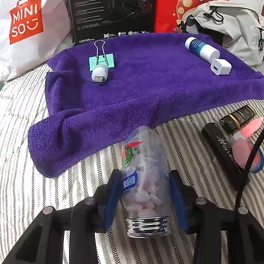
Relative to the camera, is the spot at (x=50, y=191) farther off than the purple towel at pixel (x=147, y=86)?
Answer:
No
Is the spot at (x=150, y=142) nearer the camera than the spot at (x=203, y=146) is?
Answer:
Yes
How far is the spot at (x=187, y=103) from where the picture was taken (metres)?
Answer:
0.143 m
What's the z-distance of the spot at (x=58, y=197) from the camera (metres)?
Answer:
0.114 m
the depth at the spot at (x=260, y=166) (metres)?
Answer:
0.097 m
